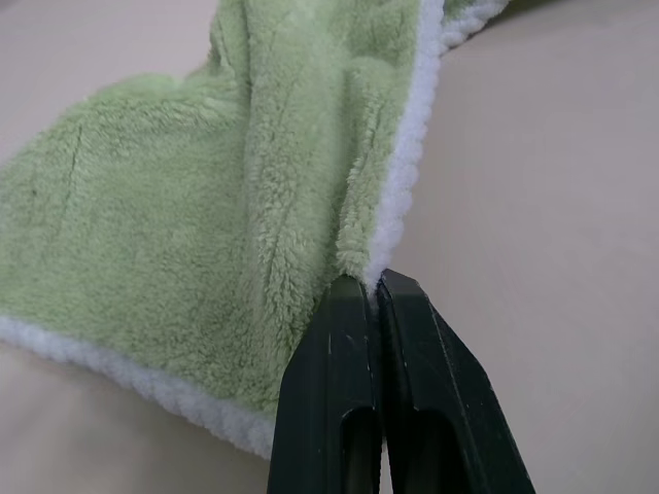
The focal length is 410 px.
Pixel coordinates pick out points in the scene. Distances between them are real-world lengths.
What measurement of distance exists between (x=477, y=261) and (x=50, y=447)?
0.14 m

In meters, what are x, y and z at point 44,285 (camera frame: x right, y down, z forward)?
(-0.091, 0.012, 0.129)

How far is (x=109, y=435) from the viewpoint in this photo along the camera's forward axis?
11.7 cm

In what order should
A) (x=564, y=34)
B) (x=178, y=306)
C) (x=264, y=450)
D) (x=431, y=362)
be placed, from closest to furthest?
(x=431, y=362) → (x=264, y=450) → (x=178, y=306) → (x=564, y=34)

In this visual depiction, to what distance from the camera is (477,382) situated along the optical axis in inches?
2.47

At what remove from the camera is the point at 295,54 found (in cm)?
12.3

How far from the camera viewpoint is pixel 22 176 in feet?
0.46

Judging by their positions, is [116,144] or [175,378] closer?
[175,378]

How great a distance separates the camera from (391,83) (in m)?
0.11

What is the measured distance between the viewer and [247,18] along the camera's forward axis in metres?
0.14

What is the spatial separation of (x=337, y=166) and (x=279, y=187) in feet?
0.05

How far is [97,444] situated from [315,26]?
0.482 feet

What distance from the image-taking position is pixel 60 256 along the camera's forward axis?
0.431 ft

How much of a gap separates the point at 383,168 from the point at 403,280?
0.03 meters

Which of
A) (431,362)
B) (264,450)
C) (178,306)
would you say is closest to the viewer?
(431,362)

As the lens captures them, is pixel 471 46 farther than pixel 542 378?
Yes

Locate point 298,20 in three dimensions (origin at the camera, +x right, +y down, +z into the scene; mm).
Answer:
(-10, -74, 130)

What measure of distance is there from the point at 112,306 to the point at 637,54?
199mm

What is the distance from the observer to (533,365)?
0.349 ft

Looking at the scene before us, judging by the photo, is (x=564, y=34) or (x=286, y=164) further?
(x=564, y=34)

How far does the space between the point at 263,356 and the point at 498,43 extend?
0.15m

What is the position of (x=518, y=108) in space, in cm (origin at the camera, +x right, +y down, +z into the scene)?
(6.8, -5.0, 14.5)

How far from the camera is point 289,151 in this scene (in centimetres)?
10.6
